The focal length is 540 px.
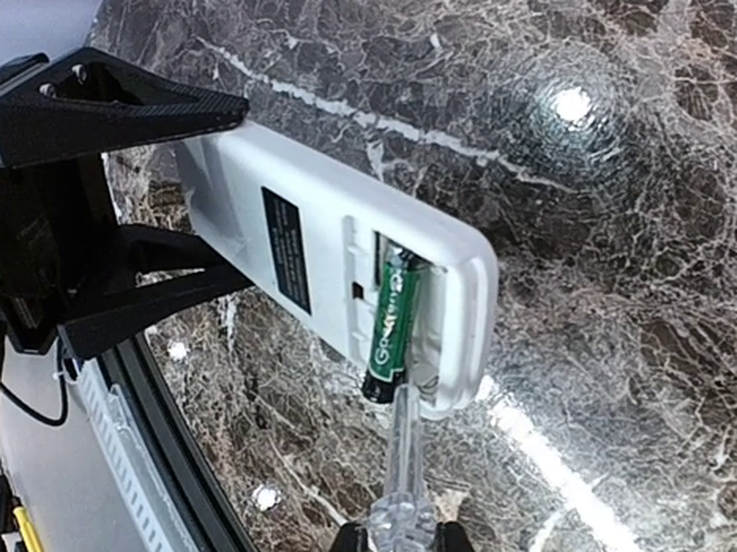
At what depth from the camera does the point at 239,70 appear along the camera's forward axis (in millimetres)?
298

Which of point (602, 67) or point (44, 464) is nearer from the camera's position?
point (602, 67)

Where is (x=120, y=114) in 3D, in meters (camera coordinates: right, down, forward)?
(-0.072, -0.046, 0.141)

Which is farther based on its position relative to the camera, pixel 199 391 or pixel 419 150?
pixel 199 391

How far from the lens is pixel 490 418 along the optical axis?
0.614 ft

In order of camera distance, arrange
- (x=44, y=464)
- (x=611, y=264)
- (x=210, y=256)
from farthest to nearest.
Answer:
1. (x=44, y=464)
2. (x=210, y=256)
3. (x=611, y=264)

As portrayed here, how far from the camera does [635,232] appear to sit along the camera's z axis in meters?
0.157

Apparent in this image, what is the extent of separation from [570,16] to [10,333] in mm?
238

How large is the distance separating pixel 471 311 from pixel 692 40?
12.4 cm

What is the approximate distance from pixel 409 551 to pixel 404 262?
0.059 m

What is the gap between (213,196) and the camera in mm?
169

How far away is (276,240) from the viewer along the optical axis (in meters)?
0.149

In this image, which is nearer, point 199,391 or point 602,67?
point 602,67

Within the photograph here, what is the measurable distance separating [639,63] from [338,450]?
19.7 cm

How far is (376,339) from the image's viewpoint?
126 mm

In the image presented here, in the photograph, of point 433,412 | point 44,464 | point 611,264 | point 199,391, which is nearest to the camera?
point 433,412

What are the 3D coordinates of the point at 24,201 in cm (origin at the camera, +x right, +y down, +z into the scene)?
(-11.3, -2.4, 15.2)

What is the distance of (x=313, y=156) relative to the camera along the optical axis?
0.136 m

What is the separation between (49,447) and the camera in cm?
49.5

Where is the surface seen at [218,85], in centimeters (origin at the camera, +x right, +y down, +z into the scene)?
(-9.3, -11.6, 31.1)

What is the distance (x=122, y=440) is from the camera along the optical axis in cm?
36.8

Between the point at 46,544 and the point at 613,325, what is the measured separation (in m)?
0.686
